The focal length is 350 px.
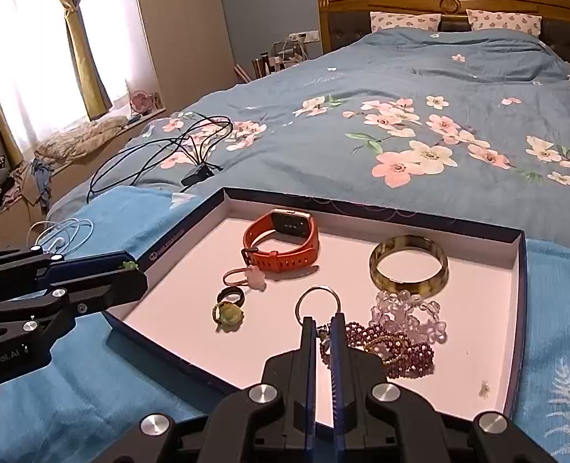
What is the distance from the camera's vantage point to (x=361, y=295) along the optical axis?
0.245 metres

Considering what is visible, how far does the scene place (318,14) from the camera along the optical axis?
2129mm

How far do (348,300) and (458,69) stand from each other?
130.4 centimetres

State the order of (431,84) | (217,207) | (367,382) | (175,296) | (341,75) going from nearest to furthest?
(367,382)
(175,296)
(217,207)
(431,84)
(341,75)

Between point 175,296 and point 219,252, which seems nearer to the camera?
point 175,296

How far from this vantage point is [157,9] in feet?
6.616

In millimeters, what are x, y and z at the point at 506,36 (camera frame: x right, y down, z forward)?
(1082, -1008, 1273)

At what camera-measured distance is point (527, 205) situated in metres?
0.387

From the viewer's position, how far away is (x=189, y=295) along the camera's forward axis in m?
0.285

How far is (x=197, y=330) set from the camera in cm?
25.0

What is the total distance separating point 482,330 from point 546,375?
0.055 meters

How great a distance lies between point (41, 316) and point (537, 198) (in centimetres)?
55.7

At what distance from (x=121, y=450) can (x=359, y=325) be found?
0.183m

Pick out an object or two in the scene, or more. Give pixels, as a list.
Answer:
- thin metal ring (316, 301)

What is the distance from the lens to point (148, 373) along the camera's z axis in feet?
0.733

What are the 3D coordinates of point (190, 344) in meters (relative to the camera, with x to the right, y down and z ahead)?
(-0.071, 0.082, 0.239)

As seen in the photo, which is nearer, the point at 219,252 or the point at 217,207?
the point at 219,252

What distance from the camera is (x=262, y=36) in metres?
2.482
